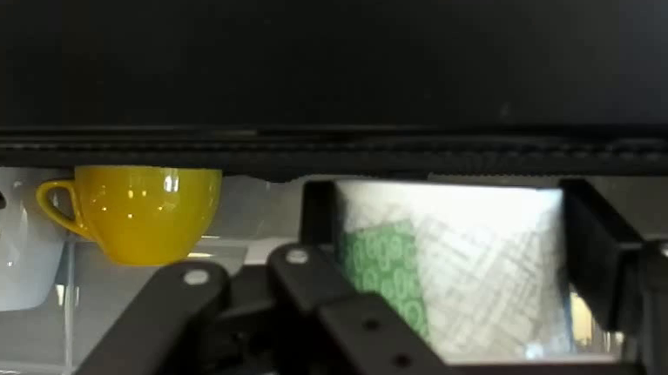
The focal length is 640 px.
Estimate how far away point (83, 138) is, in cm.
16.4
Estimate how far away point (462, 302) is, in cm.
14.5
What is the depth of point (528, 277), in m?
0.149
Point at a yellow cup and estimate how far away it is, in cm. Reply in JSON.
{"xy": [142, 207], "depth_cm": 40.9}
